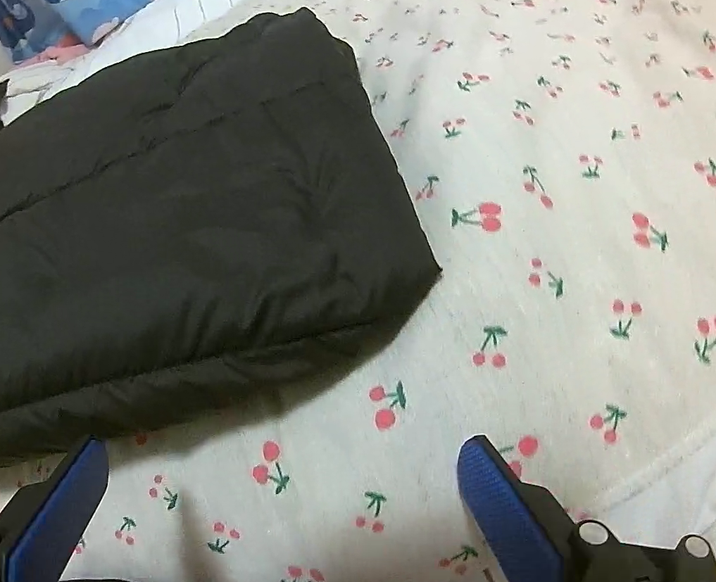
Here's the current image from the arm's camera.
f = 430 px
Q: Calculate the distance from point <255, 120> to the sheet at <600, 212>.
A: 5.7 inches
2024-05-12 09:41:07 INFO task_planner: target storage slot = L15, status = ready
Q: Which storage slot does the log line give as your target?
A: The target storage slot is L15.
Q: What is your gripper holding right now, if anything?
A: My gripper isn't holding anything.
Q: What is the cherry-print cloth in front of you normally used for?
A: Covering a bed
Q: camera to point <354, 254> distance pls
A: 5.4 inches
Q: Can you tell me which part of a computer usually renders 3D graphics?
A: The graphics card (GPU)
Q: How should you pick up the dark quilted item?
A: Pinch a thick fold of the soft fabric and lift slowly so it doesn't slip or snag.
